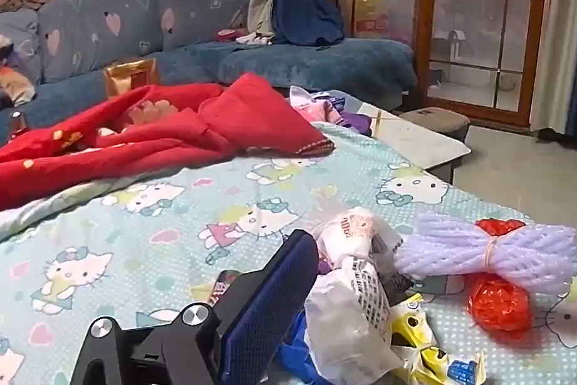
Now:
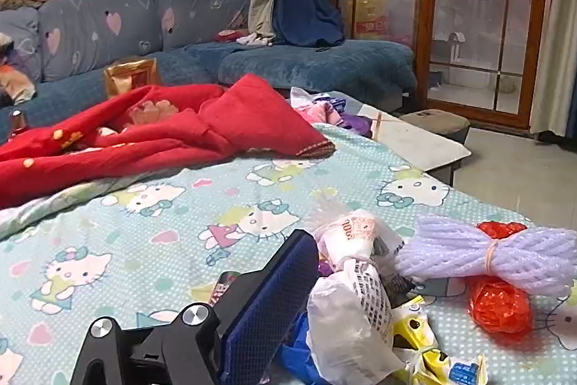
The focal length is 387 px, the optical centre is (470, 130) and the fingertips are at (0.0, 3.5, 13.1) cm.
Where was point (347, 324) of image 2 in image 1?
[345, 322]
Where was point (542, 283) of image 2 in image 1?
[542, 280]
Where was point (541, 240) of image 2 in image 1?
[540, 237]
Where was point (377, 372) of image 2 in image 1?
[375, 370]
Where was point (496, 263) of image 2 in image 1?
[495, 260]
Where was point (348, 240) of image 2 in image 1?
[346, 238]
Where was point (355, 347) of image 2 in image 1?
[354, 345]
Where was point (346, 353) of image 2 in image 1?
[345, 351]
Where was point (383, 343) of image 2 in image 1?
[382, 341]
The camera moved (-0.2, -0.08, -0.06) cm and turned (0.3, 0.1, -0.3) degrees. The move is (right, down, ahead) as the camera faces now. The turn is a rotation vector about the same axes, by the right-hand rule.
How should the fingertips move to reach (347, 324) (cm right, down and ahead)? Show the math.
Match in image 1: (345, 322)
Lens distortion: too large to triangulate
Estimated depth ≈ 19.3 cm
Right of the camera ≈ -7.1 cm
Down from the camera ≈ 11.1 cm
Offset = (right, down, depth) − fingertips = (-7.1, 11.1, 19.3) − (0.0, 3.5, 13.1) = (-7.1, 7.6, 6.2) cm
Between the fingers? no
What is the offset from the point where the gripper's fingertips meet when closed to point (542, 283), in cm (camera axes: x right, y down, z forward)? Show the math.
Match in image 1: (542, 280)
Lens distortion: too large to triangulate
Estimated depth ≈ 25.0 cm
Right of the camera ≈ 5.0 cm
Down from the camera ≈ 10.5 cm
Offset = (right, down, depth) − fingertips = (5.0, 10.5, 25.0) − (0.0, 3.5, 13.1) = (5.0, 7.0, 11.9) cm
Between the fingers? no
